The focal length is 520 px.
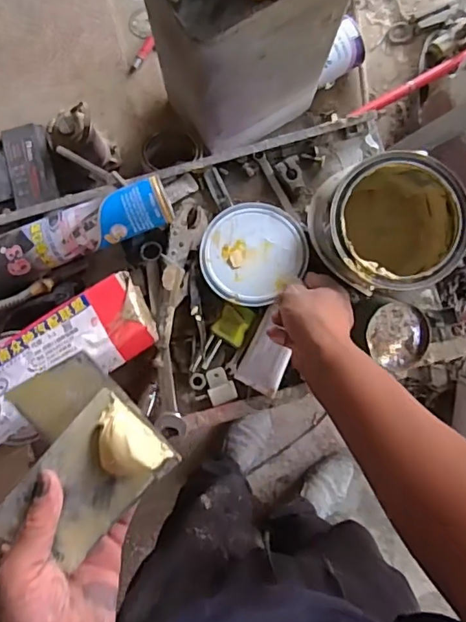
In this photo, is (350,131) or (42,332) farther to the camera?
(350,131)

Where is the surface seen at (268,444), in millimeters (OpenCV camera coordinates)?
(85, 324, 1367)

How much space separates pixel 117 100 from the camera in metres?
1.421

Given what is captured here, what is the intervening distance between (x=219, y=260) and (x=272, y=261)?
0.069 metres

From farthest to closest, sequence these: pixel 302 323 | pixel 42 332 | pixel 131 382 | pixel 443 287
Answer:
pixel 443 287, pixel 131 382, pixel 42 332, pixel 302 323

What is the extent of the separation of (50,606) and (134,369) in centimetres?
34.4

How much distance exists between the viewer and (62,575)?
0.395 metres

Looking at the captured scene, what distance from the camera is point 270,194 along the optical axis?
726mm

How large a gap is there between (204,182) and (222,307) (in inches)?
7.03

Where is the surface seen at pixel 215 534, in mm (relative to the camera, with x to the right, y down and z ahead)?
(-27, 303, 773)

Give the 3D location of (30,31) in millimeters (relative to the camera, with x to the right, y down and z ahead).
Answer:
(-606, -836, 1420)

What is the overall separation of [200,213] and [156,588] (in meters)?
0.459

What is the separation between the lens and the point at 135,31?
4.655 ft

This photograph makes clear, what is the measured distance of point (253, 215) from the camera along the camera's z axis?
696mm

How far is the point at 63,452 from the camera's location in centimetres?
41.1

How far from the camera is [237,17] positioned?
79.9 cm

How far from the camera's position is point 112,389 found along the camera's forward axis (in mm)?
418

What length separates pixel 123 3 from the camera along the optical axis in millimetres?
1421

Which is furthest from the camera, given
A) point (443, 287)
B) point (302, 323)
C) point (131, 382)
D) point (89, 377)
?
point (443, 287)

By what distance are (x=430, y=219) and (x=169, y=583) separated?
0.541 m

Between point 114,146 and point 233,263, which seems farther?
point 114,146

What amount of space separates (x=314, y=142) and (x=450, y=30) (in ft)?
3.251

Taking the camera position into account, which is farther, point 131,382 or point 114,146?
point 114,146
